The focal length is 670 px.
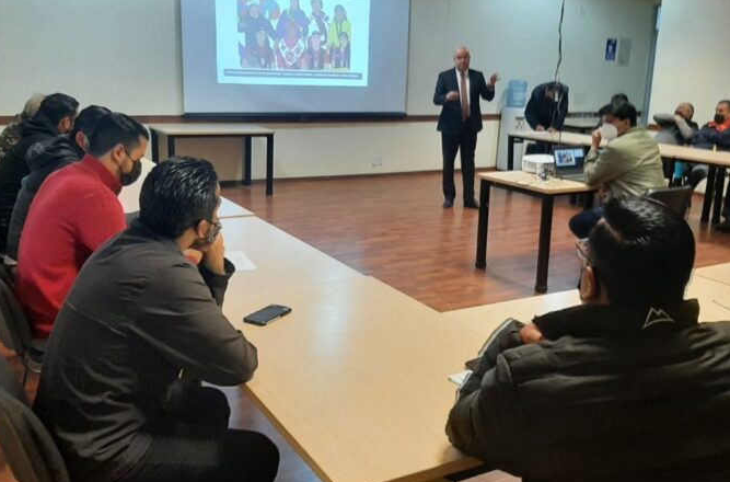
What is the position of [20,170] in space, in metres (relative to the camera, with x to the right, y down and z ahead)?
(-1.80, -0.37, 3.49)

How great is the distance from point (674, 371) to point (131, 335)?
1.05 metres

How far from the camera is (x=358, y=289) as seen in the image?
86.7 inches

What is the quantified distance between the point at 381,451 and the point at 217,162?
21.9ft

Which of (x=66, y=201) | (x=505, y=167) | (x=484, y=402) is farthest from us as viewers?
(x=505, y=167)

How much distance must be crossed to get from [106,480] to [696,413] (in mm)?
1163

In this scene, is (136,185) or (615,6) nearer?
(136,185)

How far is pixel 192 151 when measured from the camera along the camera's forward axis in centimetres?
744

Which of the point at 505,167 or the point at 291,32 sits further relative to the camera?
the point at 505,167

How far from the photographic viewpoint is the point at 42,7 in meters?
6.35

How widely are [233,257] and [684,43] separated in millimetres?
7556

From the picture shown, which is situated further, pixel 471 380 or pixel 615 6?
pixel 615 6

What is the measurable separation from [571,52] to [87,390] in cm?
926

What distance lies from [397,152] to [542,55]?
2.56 metres

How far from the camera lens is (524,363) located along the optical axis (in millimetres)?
1064

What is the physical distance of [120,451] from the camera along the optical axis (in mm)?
1442

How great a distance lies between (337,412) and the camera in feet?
4.64

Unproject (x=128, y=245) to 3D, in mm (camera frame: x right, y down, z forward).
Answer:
(-523, 11, 1481)

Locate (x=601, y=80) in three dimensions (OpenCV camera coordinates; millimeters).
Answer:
(3465, -2350, 9768)

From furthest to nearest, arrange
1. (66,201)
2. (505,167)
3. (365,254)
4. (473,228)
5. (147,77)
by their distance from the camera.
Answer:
(505,167) > (147,77) > (473,228) > (365,254) > (66,201)

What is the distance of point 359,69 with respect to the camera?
26.5 ft

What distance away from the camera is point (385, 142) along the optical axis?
337 inches

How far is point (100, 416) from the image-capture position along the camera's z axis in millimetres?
1430
